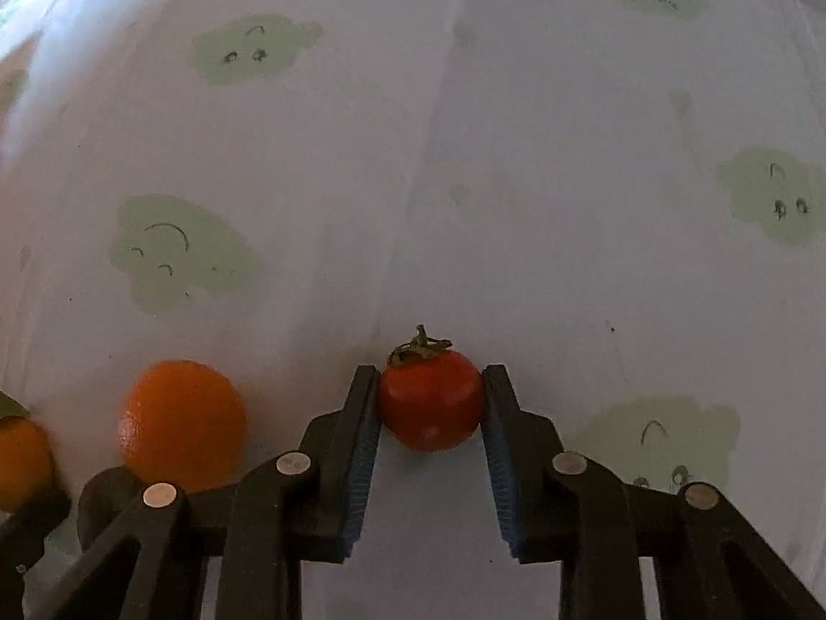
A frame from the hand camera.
Operator: Let's figure out how wide the tomato seen at (x=429, y=387) is. Answer in cm. Number only.
Robot: 2.9
